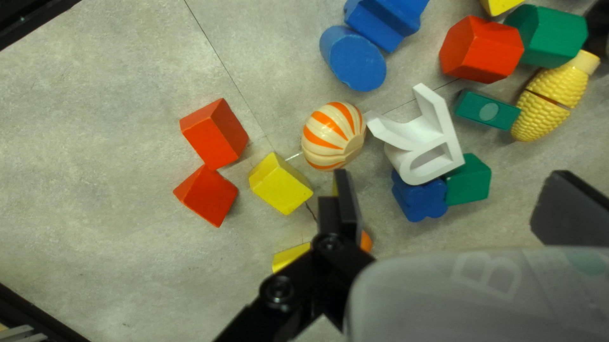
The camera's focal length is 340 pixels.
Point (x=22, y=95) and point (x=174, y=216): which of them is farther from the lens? point (x=174, y=216)
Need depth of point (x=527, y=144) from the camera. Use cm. 32.2 centimetres
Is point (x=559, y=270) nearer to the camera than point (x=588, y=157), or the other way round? point (x=559, y=270)
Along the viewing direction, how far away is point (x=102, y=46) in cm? 23.7 centimetres
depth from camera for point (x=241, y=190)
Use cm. 31.2 centimetres
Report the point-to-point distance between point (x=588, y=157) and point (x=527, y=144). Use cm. 7.6 centimetres
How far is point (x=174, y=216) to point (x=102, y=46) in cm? 15.3 centimetres
